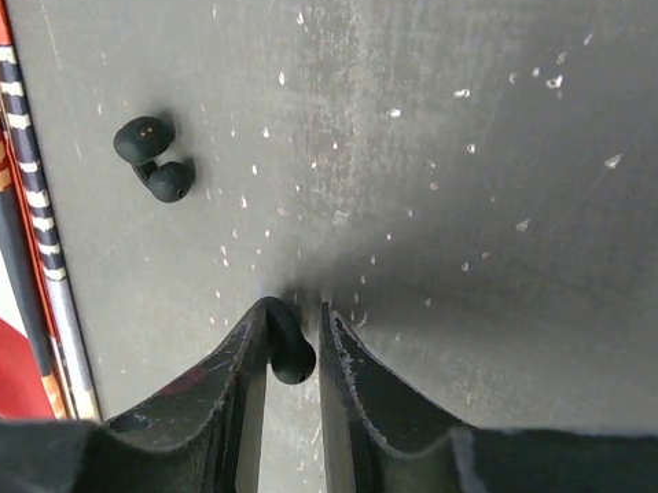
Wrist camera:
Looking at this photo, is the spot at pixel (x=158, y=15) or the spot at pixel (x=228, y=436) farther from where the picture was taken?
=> The spot at pixel (x=158, y=15).
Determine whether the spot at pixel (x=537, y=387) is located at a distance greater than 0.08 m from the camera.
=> Yes.
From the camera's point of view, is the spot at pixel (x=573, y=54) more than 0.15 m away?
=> No.
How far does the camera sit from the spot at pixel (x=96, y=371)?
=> 0.252 m.
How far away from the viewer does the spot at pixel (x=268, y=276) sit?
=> 0.161 m.
